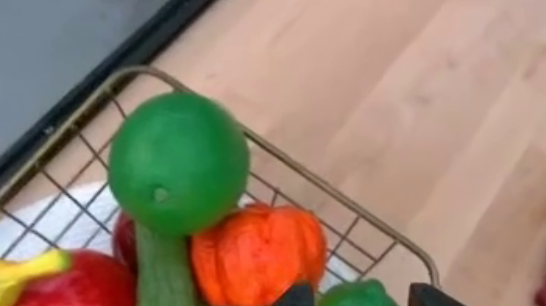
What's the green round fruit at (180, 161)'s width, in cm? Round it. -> 7 cm.
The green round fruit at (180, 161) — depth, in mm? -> 225 mm.
